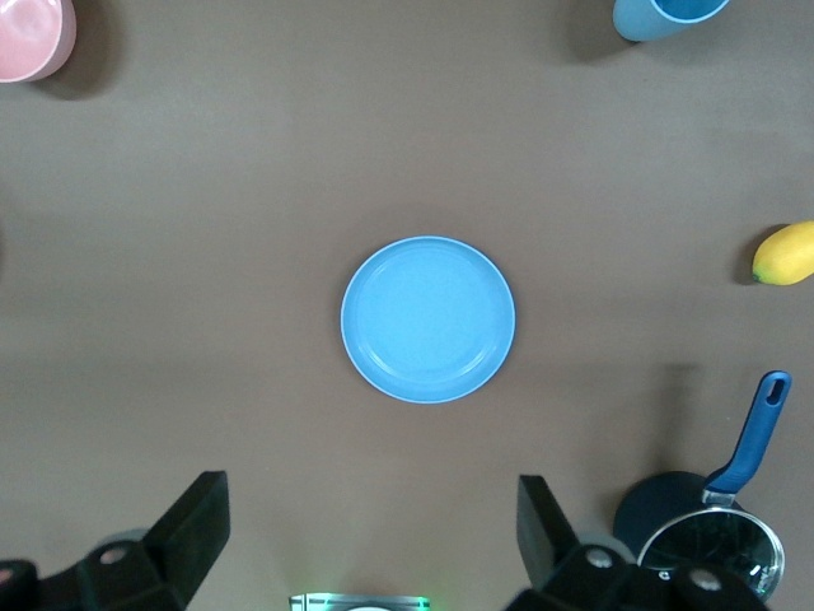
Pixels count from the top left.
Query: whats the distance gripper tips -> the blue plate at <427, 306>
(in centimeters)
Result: about 41.7 centimeters
